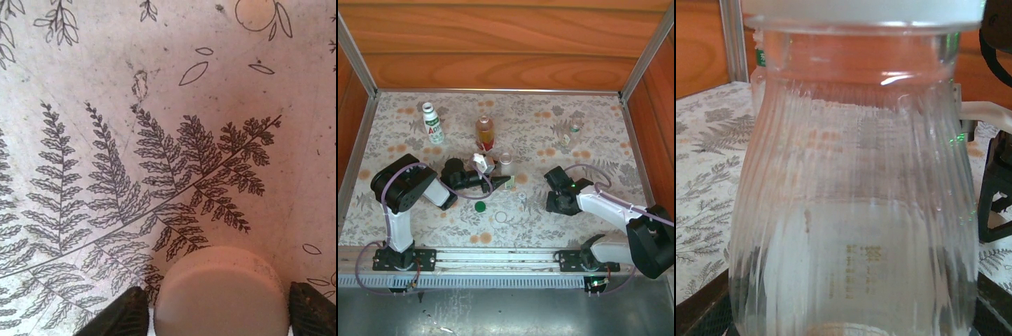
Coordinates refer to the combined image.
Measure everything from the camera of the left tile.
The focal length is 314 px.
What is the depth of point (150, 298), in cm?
10.0
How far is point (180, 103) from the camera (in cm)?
8.5
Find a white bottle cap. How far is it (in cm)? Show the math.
Position in the image: (220, 318)
Endpoints: (153, 312), (288, 312)
Size in the image = 288 - 153 = 135 px
Actual size ≈ 3.8 cm
Depth = focal length × actual size / size in the image = 314 × 3.8 / 135 = 8.8 cm
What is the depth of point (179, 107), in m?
0.085
